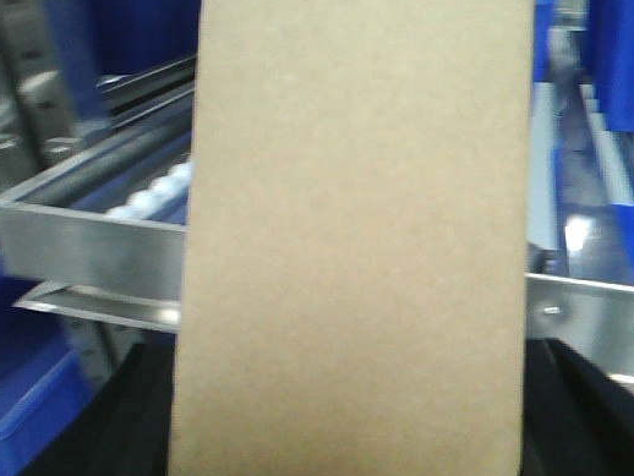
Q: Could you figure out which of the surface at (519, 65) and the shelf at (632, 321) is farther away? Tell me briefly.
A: The shelf at (632, 321) is deeper.
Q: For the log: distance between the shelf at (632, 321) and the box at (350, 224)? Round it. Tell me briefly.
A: Straight line: 36 centimeters.
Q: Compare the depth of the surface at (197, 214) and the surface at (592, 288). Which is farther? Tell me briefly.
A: The surface at (592, 288), it's more distant.
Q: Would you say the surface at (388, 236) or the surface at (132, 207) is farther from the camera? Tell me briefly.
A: That's the surface at (132, 207).
